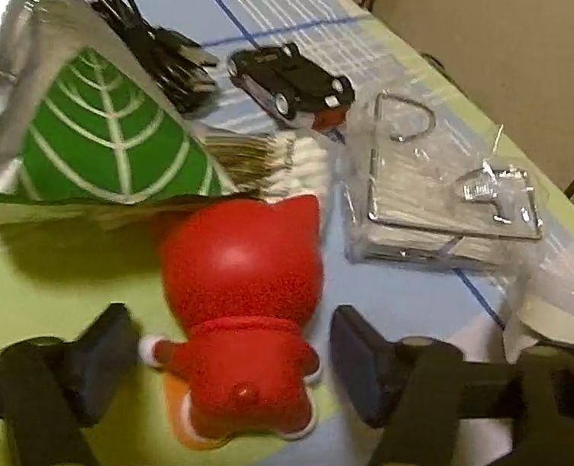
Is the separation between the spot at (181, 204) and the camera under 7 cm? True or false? False
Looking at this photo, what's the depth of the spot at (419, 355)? Roughly 10.3 cm
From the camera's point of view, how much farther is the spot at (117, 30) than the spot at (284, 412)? Roughly 9.1 cm
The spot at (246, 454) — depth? Roughly 15.6 cm
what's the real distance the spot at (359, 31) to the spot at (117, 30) Roughly 14.0 cm
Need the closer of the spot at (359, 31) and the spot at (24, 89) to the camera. The spot at (24, 89)
